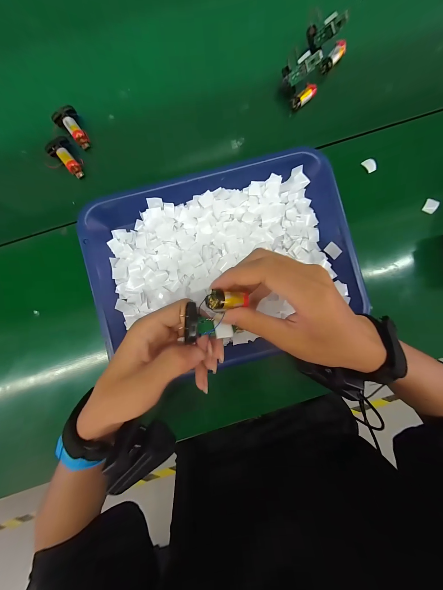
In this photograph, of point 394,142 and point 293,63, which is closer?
point 293,63

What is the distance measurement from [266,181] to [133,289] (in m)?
0.237

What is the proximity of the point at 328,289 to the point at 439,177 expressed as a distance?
0.465m

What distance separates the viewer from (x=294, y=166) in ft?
0.905

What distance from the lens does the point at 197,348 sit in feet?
0.533

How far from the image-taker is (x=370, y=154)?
18.93 inches

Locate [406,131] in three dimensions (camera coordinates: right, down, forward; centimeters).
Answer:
(37.7, -33.3, 41.6)

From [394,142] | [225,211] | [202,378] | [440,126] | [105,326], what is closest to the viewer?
[202,378]

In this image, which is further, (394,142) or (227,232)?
(394,142)

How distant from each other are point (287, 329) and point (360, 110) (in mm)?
478

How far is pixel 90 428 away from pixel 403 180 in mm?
671

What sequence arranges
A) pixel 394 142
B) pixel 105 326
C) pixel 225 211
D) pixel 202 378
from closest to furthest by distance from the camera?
pixel 202 378 < pixel 105 326 < pixel 225 211 < pixel 394 142

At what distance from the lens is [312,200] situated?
287 millimetres

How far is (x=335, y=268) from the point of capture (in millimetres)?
278

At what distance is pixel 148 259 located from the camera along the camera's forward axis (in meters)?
0.275

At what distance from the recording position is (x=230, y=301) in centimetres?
15.7

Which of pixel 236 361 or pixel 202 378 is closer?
pixel 202 378

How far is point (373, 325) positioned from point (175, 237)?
249 mm

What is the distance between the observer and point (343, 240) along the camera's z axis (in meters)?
0.266

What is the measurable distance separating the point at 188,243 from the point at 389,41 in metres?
0.447

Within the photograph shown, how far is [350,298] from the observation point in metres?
0.269

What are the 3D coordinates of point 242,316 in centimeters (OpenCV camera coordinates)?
(1.7, 1.7, 16.1)

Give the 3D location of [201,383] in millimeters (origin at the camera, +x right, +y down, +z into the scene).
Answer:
(-19, 83, 189)
